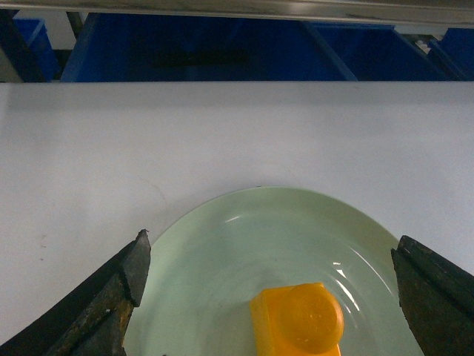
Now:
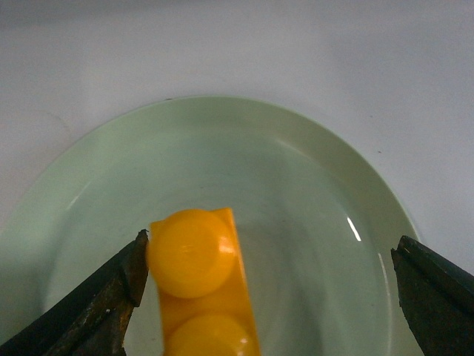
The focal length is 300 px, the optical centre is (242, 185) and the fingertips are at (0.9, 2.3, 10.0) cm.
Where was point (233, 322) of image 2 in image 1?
out of view
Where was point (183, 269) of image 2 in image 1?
[312, 331]
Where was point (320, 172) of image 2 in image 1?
[368, 254]
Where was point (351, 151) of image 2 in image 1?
[389, 235]
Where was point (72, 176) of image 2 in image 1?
[173, 243]
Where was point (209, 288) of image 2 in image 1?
[327, 346]
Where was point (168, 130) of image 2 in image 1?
[250, 212]
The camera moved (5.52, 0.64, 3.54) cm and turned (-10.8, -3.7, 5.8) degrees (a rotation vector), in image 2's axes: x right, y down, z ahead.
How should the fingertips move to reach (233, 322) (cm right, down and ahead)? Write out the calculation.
Same point in image 1: out of view, so can't triangulate
Depth ≈ 8.3 cm
Right of the camera = (x − centre x) × depth / focal length = (233 − 242) × 8.3 / 300 = -0.2 cm
Down from the camera = (y − centre y) × depth / focal length = (322 − 185) × 8.3 / 300 = 3.8 cm
Offset = (right, down, depth) − fingertips = (-0.2, 3.8, 8.3) − (0.9, 2.3, 10.0) = (-1.1, 1.5, -1.7) cm
Between the fingers? yes
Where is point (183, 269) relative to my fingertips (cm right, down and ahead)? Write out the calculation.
Same point in image 1: (312, 331)
Lens distortion: small
Without the rotation = (312, 331) rotated by (10.8, 3.7, -5.8) degrees = (338, 260)
Disparity in x = 338 − 183 = 155 px
Pixels from centre = 338 − 242 = 96 px
Depth = (focal length × move right − pixels from centre × move ahead) / disparity = (300 × 5.52 − 96 × 3.54) / 155 = (1656 − 339.84) / 155 = 1316.16 / 155 = 8.5 cm
Right of the camera = (x − centre x) × depth / focal length = (183 − 242) × 8.5 / 300 = -1.7 cm
Down from the camera = (y − centre y) × depth / focal length = (269 − 185) × 8.5 / 300 = 2.4 cm
Offset = (right, down, depth) − fingertips = (-1.7, 2.4, 8.5) − (0.9, 2.3, 10.0) = (-2.6, 0.1, -1.5) cm
Between the fingers? maybe
